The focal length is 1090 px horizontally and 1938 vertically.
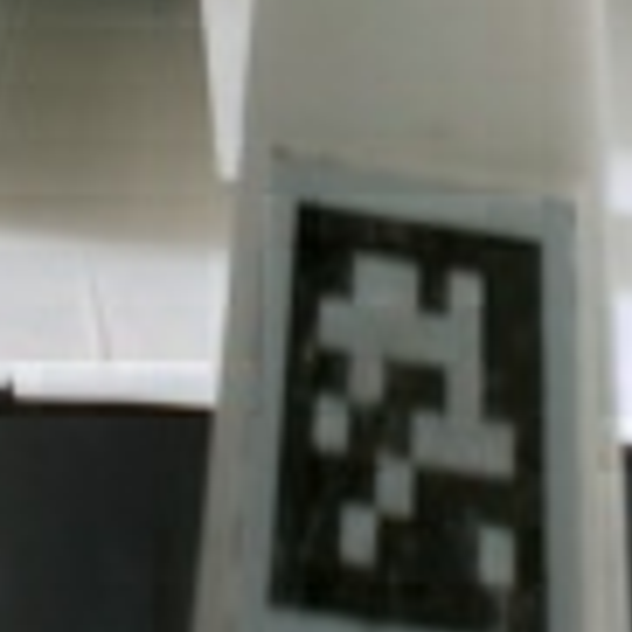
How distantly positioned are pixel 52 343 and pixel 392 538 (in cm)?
9.0

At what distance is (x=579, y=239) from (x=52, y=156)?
0.087 m

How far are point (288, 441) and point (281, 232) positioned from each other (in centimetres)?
1.1

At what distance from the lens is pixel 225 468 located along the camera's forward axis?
3.22 inches

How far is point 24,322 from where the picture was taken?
0.516ft

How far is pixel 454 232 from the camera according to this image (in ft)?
0.292

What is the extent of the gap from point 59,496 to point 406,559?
0.171 meters

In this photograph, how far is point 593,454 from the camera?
0.083 metres

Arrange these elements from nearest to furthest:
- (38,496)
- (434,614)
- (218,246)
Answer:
(434,614), (218,246), (38,496)

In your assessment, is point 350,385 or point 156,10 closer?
point 350,385

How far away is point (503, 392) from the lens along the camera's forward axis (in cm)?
8.4

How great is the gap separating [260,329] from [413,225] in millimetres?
14

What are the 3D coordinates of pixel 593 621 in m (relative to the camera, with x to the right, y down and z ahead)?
(0.020, 0.012, 0.078)

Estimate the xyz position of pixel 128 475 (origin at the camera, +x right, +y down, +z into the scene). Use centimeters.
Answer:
(-3.9, 1.9, 23.3)

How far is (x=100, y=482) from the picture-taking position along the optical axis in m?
0.236

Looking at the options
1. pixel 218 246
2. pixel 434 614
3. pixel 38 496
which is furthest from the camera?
pixel 38 496

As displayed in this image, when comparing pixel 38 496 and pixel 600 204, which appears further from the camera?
pixel 38 496

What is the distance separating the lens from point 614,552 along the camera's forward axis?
0.081m

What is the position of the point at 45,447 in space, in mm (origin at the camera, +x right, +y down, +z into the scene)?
(-56, 15, 232)

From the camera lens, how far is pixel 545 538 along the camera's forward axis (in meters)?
0.080

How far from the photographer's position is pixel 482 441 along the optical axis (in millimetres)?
83

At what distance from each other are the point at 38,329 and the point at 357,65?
0.255 ft
